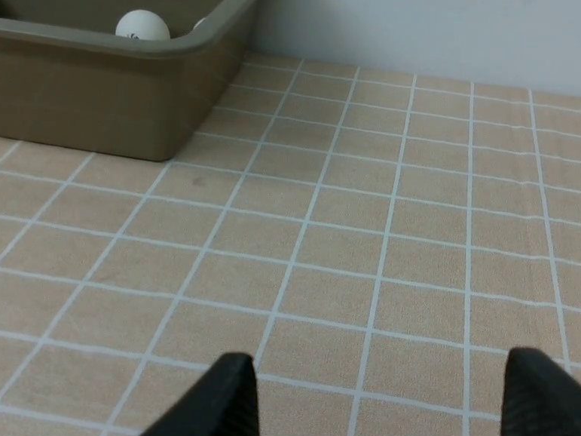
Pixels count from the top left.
Prompt: Less than 600 millimetres from the camera: is that where the surface at column 286, row 335 is?
Response: yes

Prompt: please estimate depth for the surface at column 68, row 366
Roughly is fine. Don't use digits.
Response: three hundred nine millimetres

Prompt: am i right that the surface at column 178, row 34 is further from camera than the surface at column 469, row 290
Response: yes

Prompt: What distance separates the surface at column 200, row 256 from the camera? Roughly is fine. Don't use digits.
Response: three hundred seventy-two millimetres

Prompt: From this vantage point, how far off is the surface at column 123, row 219? Roughly is fine. Don't use digits.
Response: three hundred ninety-five millimetres

Prompt: Guess how far the surface at column 1, row 336 is from the lens. Roughly is fine. Don't use digits.
Response: three hundred twenty-three millimetres

